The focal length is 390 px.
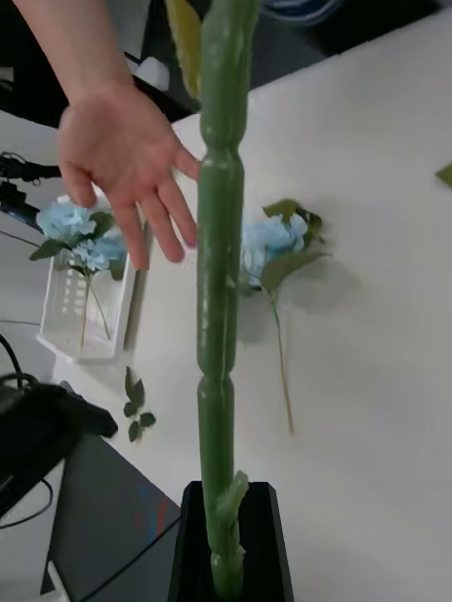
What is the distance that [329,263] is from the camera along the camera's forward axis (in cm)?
49.5

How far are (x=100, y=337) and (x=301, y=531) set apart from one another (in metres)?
0.648

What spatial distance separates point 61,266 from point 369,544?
87.3 centimetres

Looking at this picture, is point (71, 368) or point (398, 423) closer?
point (398, 423)

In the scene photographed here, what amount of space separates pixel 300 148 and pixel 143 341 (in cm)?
48.2

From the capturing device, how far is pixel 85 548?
2.656m

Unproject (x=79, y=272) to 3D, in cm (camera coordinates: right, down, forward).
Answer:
(-38.4, -7.4, 100.1)

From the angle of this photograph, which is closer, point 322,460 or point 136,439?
point 322,460

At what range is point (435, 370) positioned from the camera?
0.389 meters

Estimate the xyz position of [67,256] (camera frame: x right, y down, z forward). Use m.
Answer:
(-0.390, -0.111, 0.941)

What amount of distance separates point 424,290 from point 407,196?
109 millimetres

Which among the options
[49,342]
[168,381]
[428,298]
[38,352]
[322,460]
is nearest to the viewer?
[428,298]

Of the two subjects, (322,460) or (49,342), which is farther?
(49,342)

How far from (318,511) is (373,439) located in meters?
0.122

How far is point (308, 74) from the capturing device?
1.815ft

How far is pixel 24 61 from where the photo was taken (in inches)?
51.45

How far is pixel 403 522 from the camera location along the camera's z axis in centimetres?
39.5

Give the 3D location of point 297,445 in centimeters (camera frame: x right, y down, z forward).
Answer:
(9.3, 18.9, 49.9)

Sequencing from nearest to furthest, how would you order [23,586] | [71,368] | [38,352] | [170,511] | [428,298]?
[428,298] → [71,368] → [170,511] → [38,352] → [23,586]

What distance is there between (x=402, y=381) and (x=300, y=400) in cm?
13.8

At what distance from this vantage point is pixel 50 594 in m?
2.861

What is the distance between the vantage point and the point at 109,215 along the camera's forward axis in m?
0.837

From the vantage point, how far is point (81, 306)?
101.5 cm
